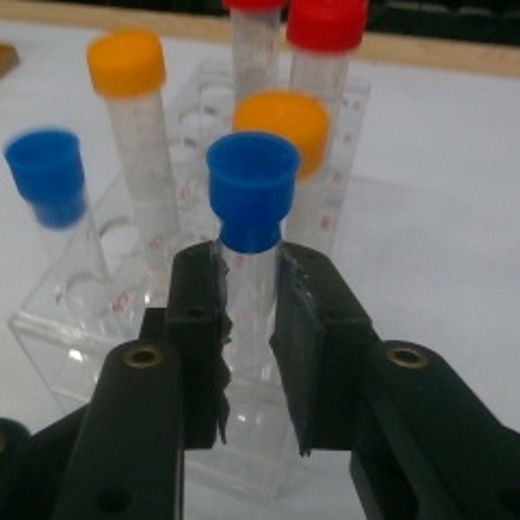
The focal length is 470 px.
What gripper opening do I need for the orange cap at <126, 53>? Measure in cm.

2.0 centimetres

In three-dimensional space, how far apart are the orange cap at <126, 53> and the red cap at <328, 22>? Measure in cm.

5.3 centimetres

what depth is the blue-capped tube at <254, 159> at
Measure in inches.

2.7 inches

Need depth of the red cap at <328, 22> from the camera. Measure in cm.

12.2 centimetres

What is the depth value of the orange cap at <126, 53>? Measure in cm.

12.4 centimetres

